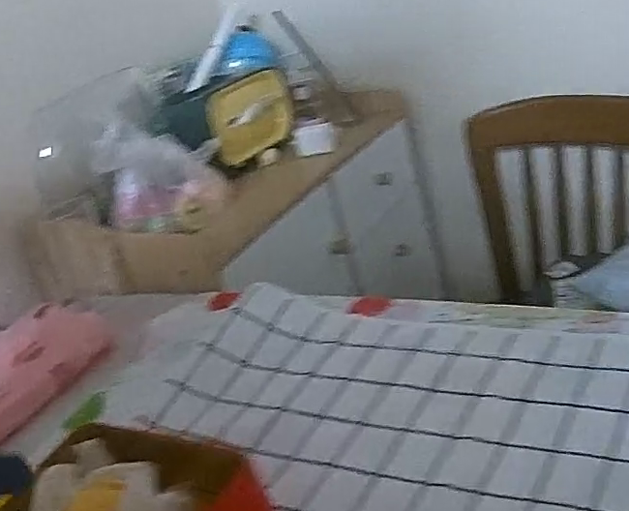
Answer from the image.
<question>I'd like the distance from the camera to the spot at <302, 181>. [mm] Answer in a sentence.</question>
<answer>The spot at <302, 181> appears at a camera distance of 1047 mm.</answer>
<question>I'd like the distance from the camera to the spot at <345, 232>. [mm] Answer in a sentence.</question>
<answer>The spot at <345, 232> appears at a camera distance of 1111 mm.</answer>
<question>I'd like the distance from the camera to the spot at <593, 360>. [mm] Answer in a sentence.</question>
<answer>The spot at <593, 360> appears at a camera distance of 525 mm.</answer>
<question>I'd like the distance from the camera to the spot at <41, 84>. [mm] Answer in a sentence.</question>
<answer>The spot at <41, 84> appears at a camera distance of 1046 mm.</answer>
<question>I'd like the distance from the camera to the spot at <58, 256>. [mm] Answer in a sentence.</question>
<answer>The spot at <58, 256> appears at a camera distance of 966 mm.</answer>
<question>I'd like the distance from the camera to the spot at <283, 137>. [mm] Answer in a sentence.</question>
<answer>The spot at <283, 137> appears at a camera distance of 1218 mm.</answer>
